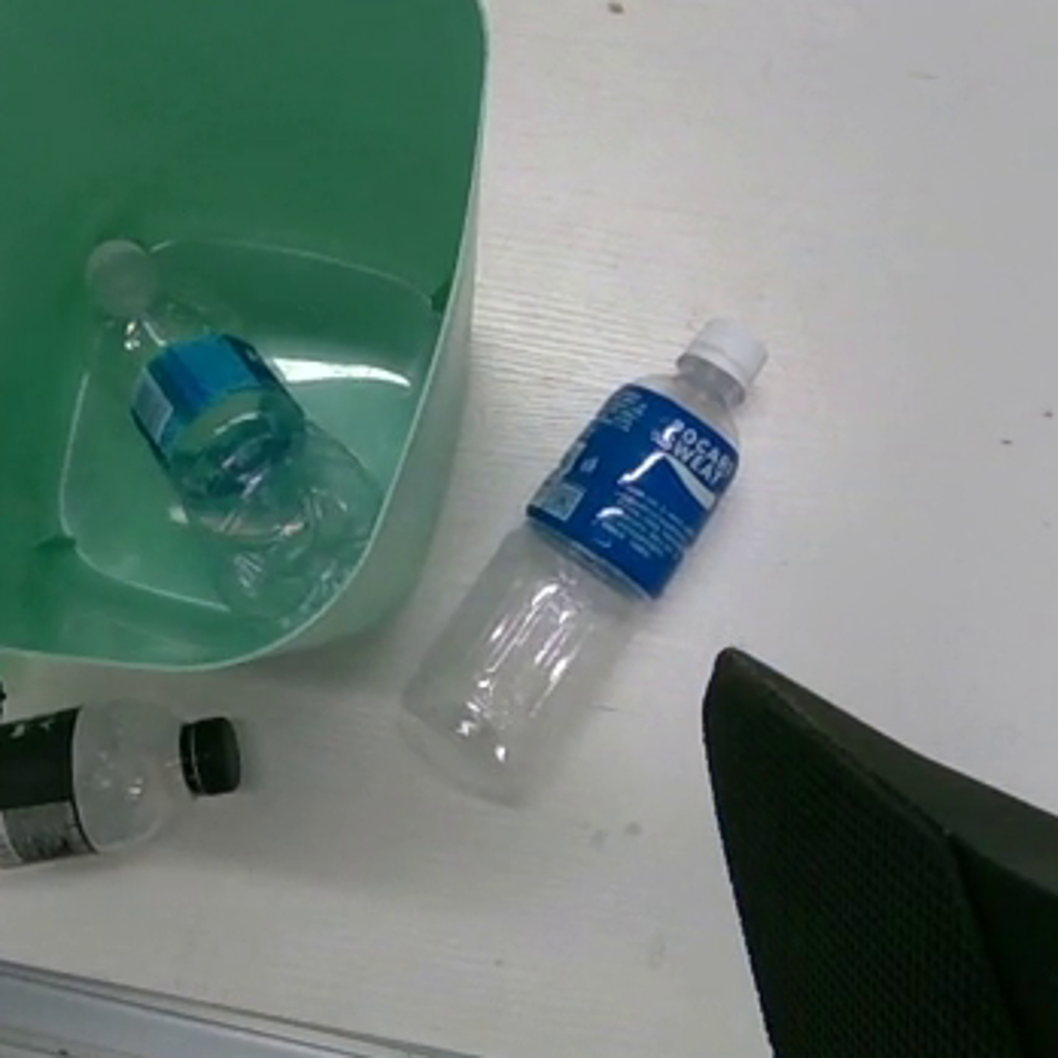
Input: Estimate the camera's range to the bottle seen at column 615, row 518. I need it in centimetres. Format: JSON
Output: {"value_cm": 46.6}
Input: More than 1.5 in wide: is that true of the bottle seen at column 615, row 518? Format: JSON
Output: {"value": true}
